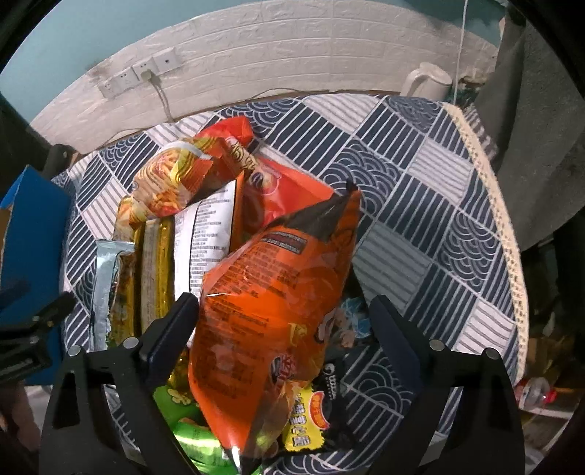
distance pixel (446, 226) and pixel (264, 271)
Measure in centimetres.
Approx. 20.7 centimetres.

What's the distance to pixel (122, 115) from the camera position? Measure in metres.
Approx. 0.640 metres.

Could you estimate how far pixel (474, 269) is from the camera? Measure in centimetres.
Approx. 17.5 centimetres.

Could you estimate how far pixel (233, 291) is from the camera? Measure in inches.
Approx. 4.1 inches.

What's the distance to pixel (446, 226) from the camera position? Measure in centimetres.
Approx. 19.6 centimetres.

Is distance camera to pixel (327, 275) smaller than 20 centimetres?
Yes.

